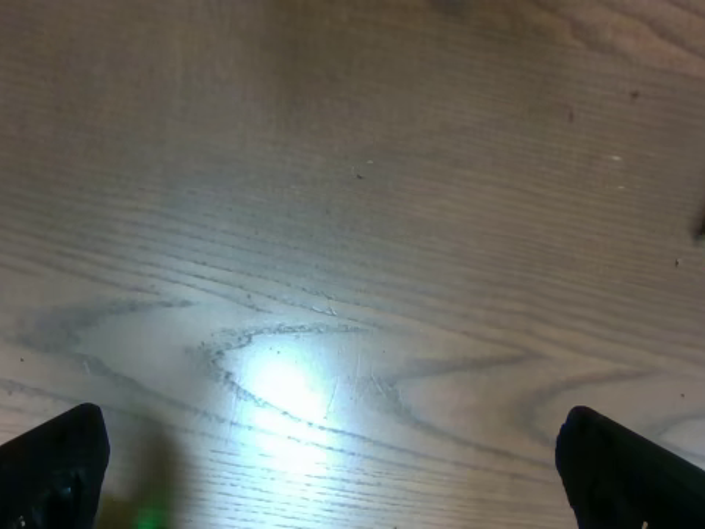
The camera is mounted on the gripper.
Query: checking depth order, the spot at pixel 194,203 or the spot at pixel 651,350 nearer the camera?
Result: the spot at pixel 194,203
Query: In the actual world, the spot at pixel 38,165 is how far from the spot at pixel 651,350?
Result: about 387 mm
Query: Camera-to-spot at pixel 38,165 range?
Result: about 248 mm
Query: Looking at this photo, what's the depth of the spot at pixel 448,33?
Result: about 255 mm
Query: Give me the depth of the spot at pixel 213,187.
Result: about 261 mm
